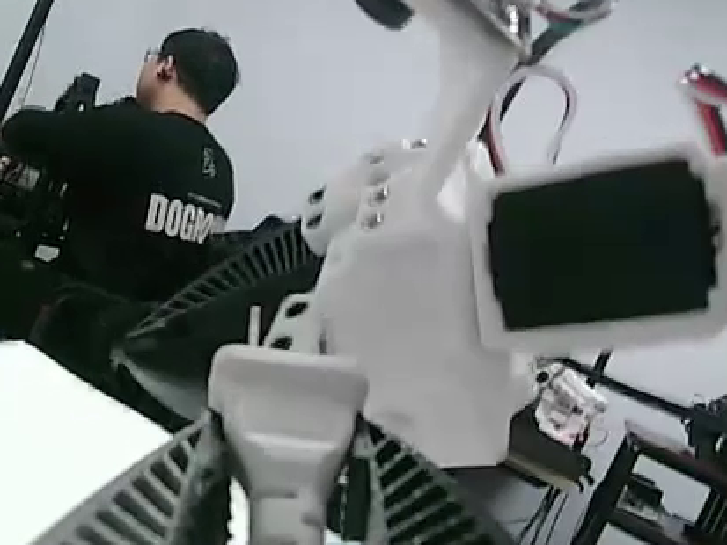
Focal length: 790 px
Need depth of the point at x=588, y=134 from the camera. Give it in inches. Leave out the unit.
93.1

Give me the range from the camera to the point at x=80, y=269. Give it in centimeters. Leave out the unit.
168.1

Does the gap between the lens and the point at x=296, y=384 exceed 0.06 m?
yes

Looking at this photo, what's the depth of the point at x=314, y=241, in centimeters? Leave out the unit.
20.3

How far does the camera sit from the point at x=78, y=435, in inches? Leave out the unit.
23.8

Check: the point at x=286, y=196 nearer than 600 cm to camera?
yes

